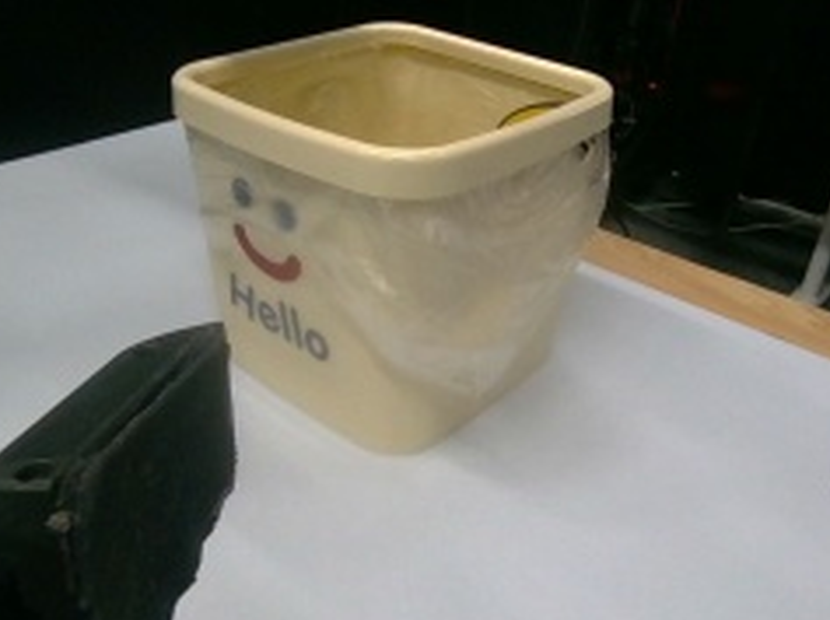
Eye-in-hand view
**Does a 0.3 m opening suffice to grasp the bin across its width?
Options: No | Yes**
Yes

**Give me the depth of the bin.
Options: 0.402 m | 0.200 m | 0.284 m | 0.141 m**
0.284 m

